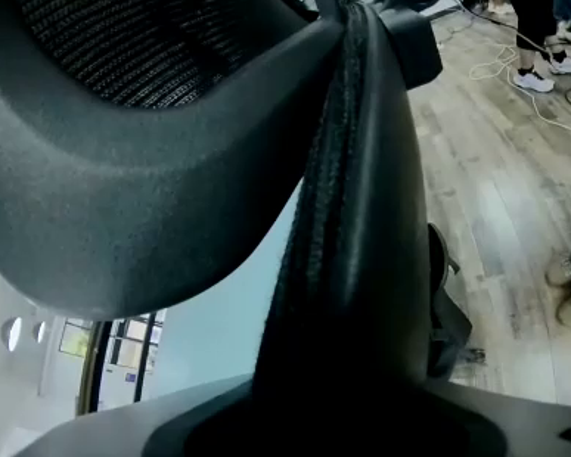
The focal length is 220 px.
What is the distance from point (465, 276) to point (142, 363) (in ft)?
5.784

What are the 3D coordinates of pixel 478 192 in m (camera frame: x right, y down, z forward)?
(1.091, -0.255, 1.008)

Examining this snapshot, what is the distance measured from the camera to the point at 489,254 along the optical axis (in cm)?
81.7

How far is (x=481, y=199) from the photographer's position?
975 mm

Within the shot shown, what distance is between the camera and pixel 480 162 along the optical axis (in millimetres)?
1081

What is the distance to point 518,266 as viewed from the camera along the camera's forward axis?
688 mm

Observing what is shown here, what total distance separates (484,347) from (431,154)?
4.302ft

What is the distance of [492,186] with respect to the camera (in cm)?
96.3

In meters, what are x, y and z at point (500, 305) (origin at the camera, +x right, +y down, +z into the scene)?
(0.945, 0.311, 0.667)

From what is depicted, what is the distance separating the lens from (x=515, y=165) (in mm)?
901

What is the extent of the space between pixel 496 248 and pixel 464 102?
4.468ft

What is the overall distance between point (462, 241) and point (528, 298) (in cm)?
44.3

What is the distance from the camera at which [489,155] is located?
3.467 ft

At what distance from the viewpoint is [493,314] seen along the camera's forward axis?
0.672m

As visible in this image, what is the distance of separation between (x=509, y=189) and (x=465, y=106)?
92.6 cm

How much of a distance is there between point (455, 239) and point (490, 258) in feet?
0.710

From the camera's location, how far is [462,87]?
1480mm

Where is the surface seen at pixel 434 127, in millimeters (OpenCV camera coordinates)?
(1128, -848, 1484)
